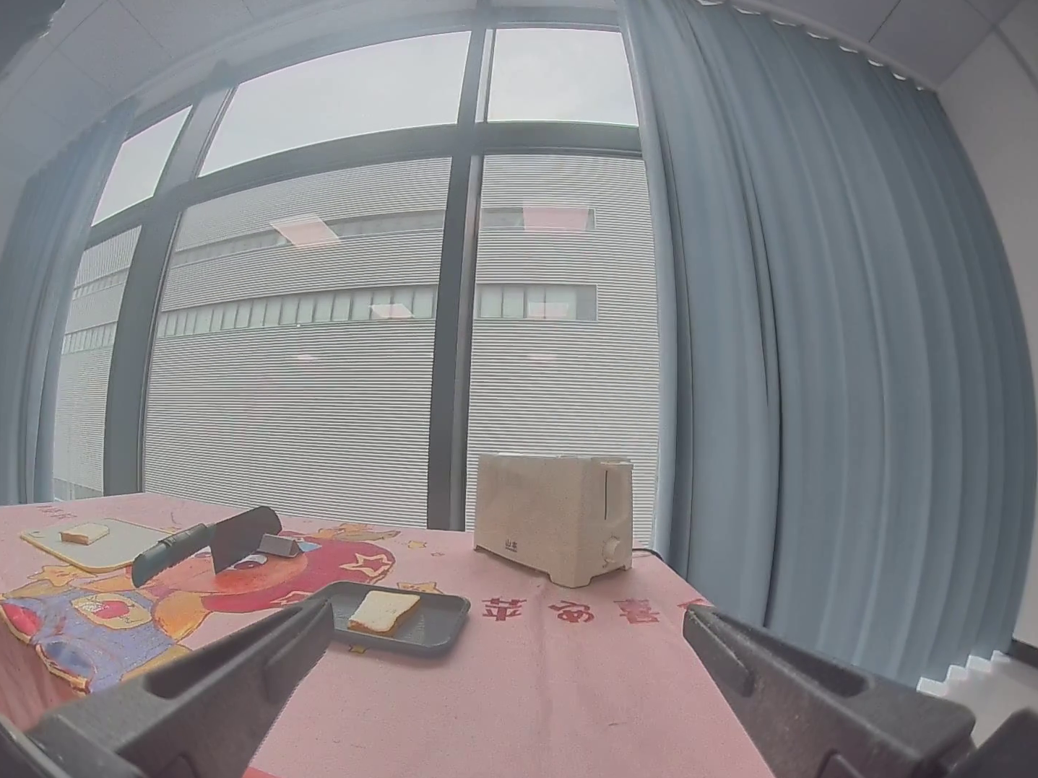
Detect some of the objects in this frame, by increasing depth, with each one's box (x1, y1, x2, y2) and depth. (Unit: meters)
dark gray tray: [317, 581, 470, 657], 0.318 m
bread slice: [347, 590, 420, 635], 0.319 m
black knife: [131, 506, 281, 587], 0.404 m
beige toaster: [474, 454, 632, 587], 0.452 m

